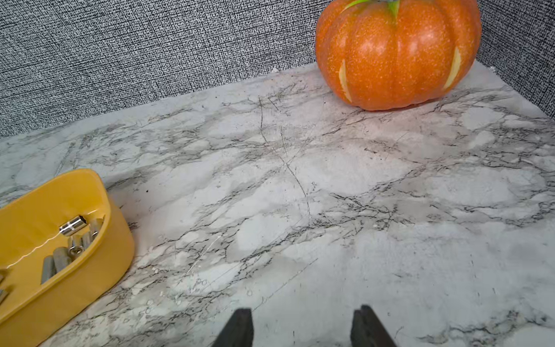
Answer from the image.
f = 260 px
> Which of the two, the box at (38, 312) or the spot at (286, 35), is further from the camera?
The spot at (286, 35) is farther.
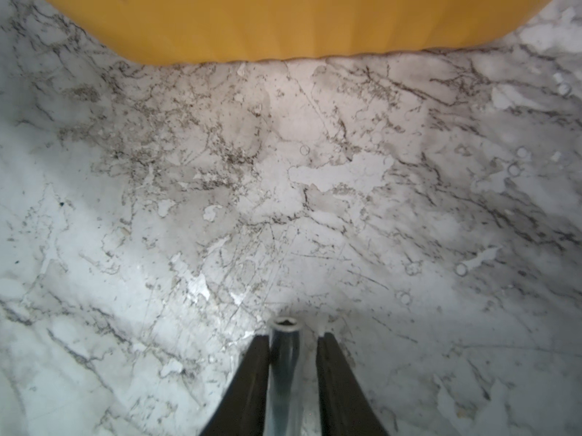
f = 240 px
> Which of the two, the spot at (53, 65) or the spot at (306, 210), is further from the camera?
The spot at (53, 65) is farther.
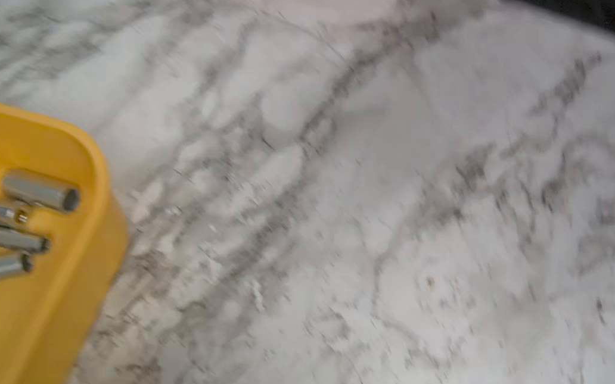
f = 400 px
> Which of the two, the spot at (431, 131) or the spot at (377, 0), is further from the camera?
The spot at (377, 0) is farther.
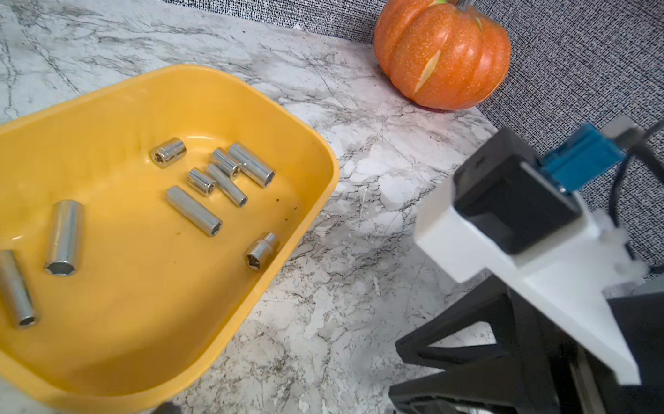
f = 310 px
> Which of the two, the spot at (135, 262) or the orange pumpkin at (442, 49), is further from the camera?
The orange pumpkin at (442, 49) is farther.
